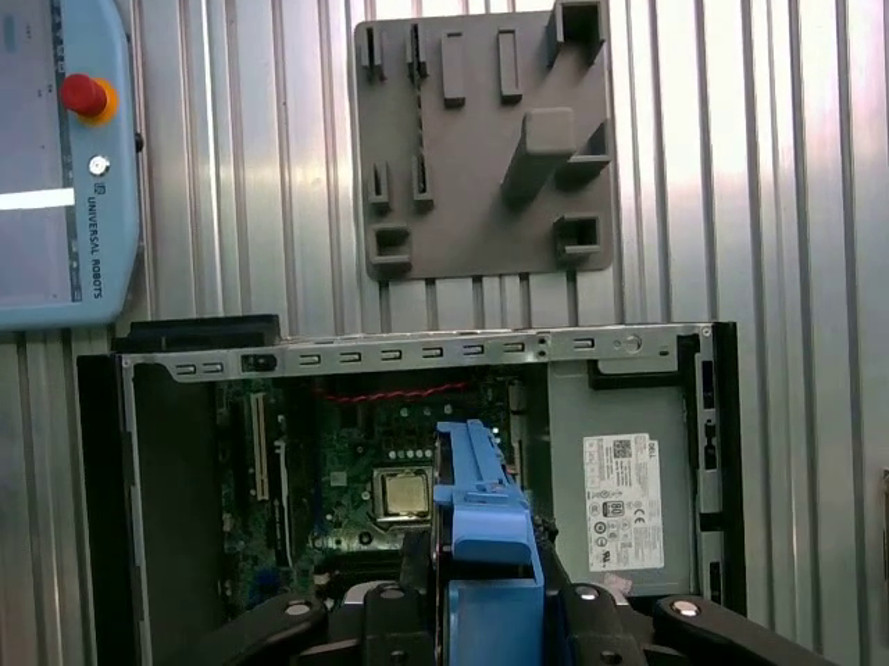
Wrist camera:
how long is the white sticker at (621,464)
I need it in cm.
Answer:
7.7 centimeters
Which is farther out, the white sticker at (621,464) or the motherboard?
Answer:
the motherboard
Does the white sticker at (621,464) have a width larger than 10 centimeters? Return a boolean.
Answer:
false
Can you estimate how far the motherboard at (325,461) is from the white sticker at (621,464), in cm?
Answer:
24.6 centimeters
